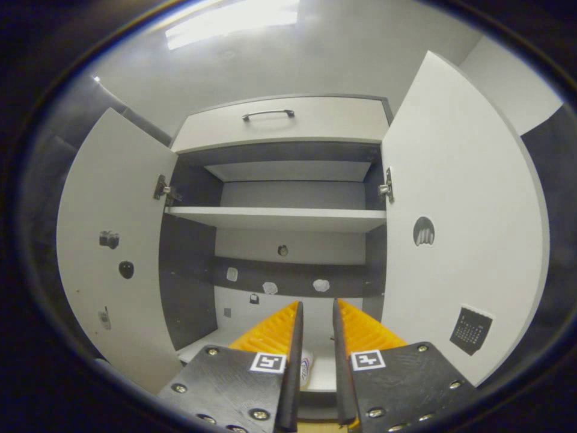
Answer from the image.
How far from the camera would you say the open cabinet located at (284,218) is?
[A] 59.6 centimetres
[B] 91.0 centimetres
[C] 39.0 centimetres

C

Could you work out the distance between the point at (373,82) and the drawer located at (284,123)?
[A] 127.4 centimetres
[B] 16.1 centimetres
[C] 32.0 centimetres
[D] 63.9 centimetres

A

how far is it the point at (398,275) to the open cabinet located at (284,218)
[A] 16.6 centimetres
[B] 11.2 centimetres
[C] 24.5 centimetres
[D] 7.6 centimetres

C

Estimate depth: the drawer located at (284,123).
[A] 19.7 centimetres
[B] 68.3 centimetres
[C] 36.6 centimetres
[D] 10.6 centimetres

C

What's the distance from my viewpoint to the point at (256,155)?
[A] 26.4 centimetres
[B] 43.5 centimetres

B

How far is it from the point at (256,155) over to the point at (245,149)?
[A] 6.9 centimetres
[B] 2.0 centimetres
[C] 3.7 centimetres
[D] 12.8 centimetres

C

